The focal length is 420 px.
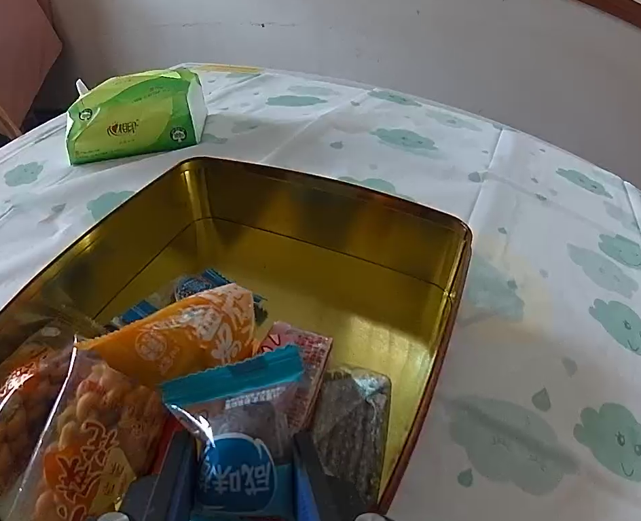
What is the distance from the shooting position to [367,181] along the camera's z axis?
332mm

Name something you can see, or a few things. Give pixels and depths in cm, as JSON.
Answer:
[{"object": "tin", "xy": [315, 242], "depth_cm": 25.6}]

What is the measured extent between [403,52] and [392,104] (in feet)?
2.45

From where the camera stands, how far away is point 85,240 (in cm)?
18.9

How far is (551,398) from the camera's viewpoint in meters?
0.18

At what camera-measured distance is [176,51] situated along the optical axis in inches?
57.45

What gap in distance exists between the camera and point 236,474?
0.10 metres

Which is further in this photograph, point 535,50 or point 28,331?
point 535,50

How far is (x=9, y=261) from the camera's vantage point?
25.2 cm

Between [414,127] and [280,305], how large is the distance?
0.29m

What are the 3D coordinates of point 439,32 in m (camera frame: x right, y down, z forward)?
(0.348, -0.625, 0.992)

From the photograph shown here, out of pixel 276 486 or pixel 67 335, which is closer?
pixel 276 486

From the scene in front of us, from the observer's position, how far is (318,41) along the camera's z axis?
1.19 meters

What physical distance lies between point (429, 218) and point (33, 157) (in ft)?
1.45

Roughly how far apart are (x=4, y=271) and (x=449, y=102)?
3.714 feet

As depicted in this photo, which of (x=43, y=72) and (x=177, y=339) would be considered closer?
(x=177, y=339)

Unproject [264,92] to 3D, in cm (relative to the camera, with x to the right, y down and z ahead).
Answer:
(-6.3, -22.0, 51.1)

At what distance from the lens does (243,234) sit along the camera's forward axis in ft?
0.86
